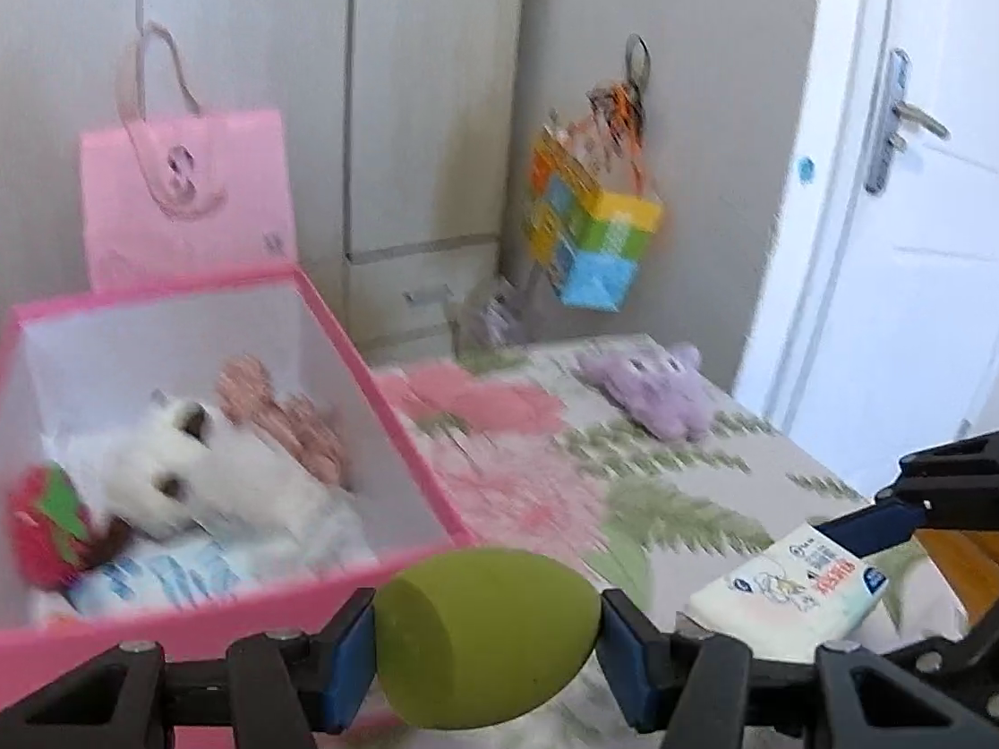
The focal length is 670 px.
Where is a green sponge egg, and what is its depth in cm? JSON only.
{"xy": [482, 636], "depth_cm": 12.4}
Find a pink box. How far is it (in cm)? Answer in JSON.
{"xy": [84, 361], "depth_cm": 39.1}
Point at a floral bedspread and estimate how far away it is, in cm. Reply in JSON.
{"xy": [532, 455], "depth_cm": 46.9}
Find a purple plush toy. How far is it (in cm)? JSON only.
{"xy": [656, 386], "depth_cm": 50.6}
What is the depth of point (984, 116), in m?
0.809
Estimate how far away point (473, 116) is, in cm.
116.4
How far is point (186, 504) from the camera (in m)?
0.316
